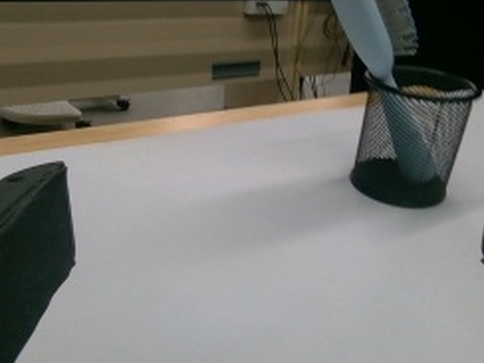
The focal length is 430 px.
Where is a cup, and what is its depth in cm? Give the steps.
Pixel: (415, 112)
Edge pixels: (364, 122), (457, 150)
Span in pixels = sqrt((457 - 364)^2 + (150 - 122)^2) = 97 px
True span ≈ 7.5 cm
Distance = focal length * true span / span in pixels = 430 * 7.5 / 97 = 33.2 cm
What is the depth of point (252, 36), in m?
1.655
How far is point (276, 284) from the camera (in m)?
0.265
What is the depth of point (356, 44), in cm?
32.4
